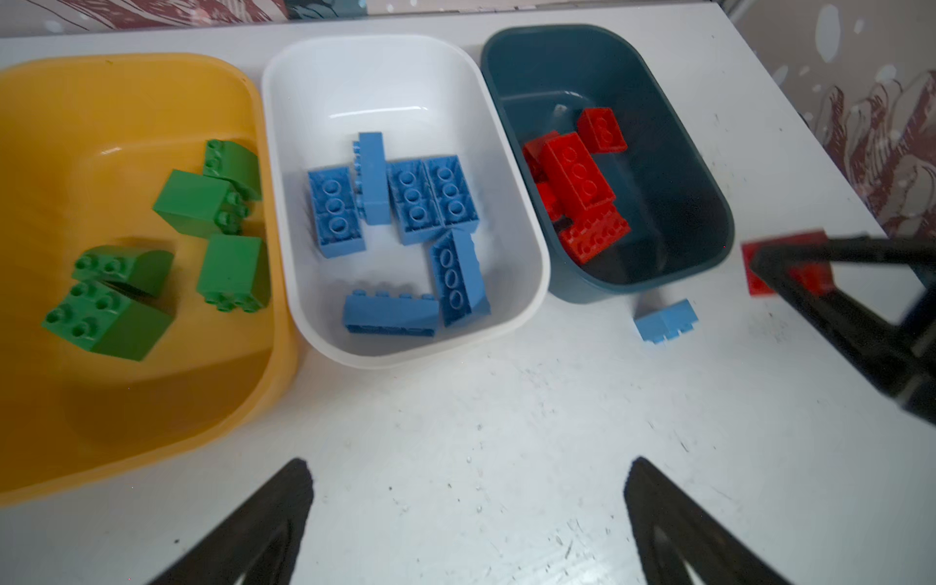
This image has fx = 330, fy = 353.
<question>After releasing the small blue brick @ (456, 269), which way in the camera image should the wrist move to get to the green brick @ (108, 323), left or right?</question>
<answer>left</answer>
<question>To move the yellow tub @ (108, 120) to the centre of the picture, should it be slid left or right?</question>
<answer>right</answer>
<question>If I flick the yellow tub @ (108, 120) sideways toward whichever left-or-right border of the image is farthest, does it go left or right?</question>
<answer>right</answer>
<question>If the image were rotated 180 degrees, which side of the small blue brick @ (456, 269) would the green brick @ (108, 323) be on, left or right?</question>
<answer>right</answer>
